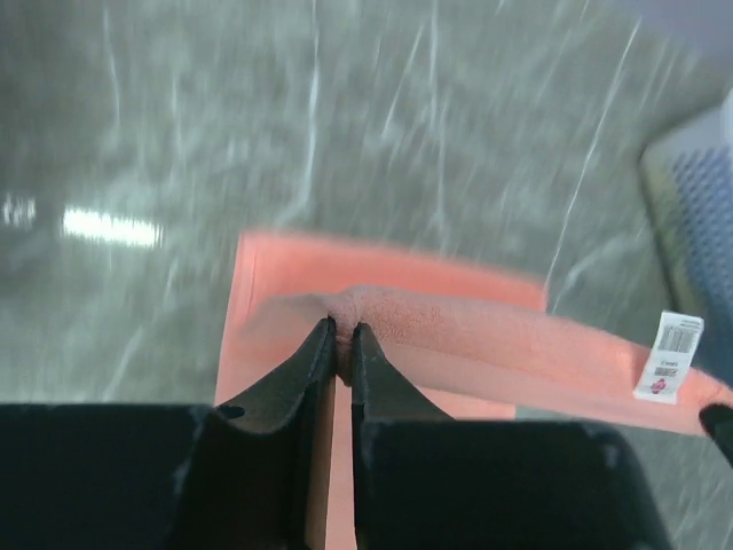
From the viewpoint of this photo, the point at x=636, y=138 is 45 cm away.
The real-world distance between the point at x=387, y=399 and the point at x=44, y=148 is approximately 27 cm.
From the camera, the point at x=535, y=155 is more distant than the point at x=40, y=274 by 14 cm.
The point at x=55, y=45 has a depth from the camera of 26 cm.
